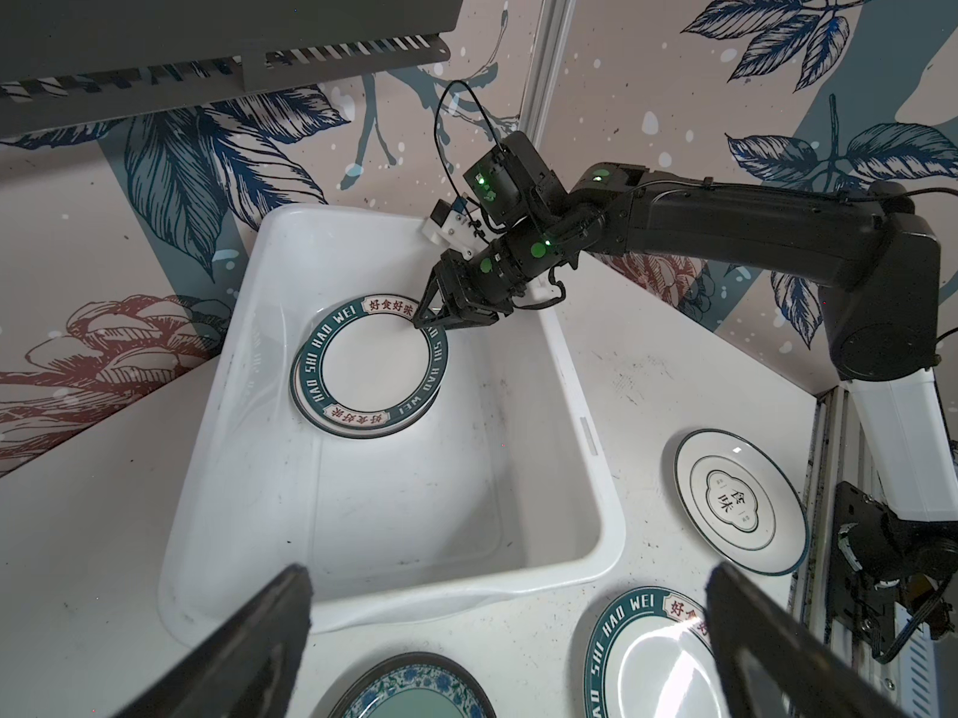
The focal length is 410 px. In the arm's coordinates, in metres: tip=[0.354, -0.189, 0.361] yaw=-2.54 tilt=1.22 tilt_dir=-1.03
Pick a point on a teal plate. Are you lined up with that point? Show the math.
Teal plate: at (415, 686)
Where the gripper would land, going straight down: (429, 709)
Gap right in the image: about -0.013 m
Gap up in the image: about 0.014 m
Image right, in the arm's axes = (cos(yaw), sin(yaw)) = (cos(-2.54), sin(-2.54)) = (-0.824, -0.566)
Image up, in the arm's axes = (-sin(yaw), cos(yaw)) = (0.566, -0.824)
Move = gap right * image right + gap up * image up = -0.013 * (-0.824, -0.566) + 0.014 * (0.566, -0.824) = (0.019, -0.004) m
New position = tip + move = (0.354, -0.189) + (0.019, -0.004) = (0.373, -0.193) m
Distance to move = sqrt(0.019^2 + (-0.004)^2) = 0.019 m
Lined up (within 0.02 m)? 0.019 < 0.02, so yes
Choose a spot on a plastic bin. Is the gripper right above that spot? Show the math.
Plastic bin: at (455, 514)
Where the gripper would land, going straight down: (429, 709)
Gap right in the image: about 0.010 m
Gap up in the image: about 0.154 m
Image right, in the arm's axes = (cos(yaw), sin(yaw)) = (cos(-2.54), sin(-2.54)) = (-0.824, -0.566)
Image up, in the arm's axes = (-sin(yaw), cos(yaw)) = (0.566, -0.824)
Move = gap right * image right + gap up * image up = 0.010 * (-0.824, -0.566) + 0.154 * (0.566, -0.824) = (0.079, -0.133) m
New position = tip + move = (0.354, -0.189) + (0.079, -0.133) = (0.433, -0.322) m
Distance to move = sqrt(0.079^2 + (-0.133)^2) = 0.155 m
Lined up (within 0.02 m)? 0.155 >= 0.02, so no
